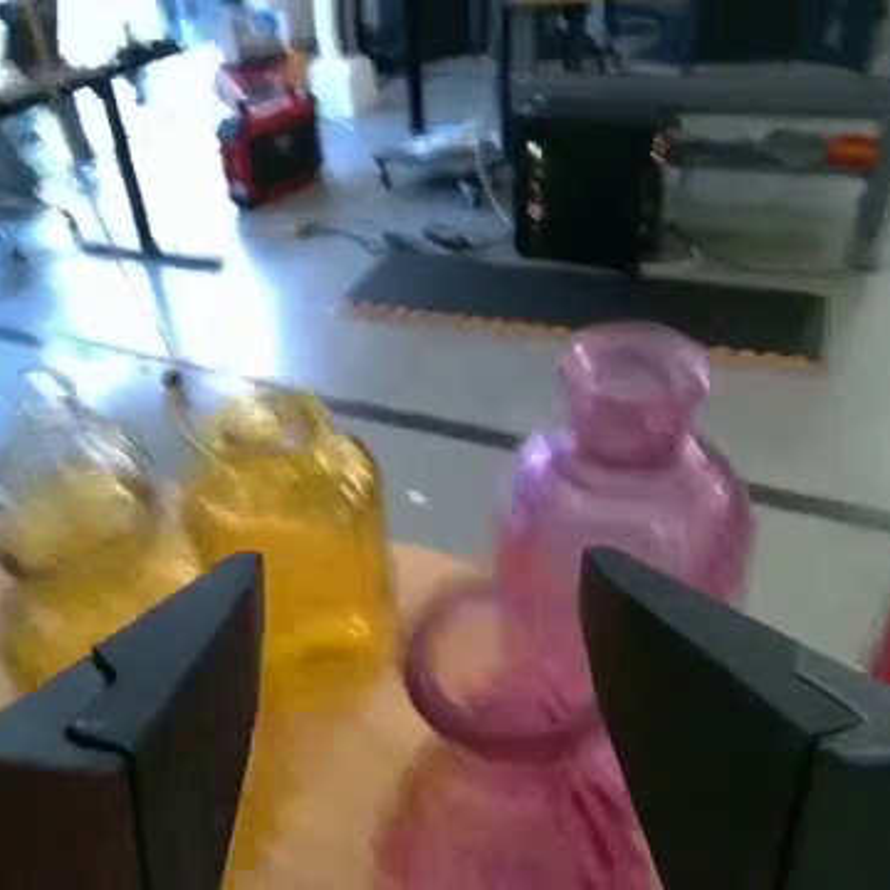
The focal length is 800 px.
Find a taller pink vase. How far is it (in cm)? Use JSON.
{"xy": [626, 485], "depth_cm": 17.3}
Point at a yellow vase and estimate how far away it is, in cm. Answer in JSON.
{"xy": [280, 498], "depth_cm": 22.4}
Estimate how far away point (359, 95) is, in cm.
439.6
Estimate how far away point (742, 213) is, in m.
2.914
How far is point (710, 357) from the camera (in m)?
2.200
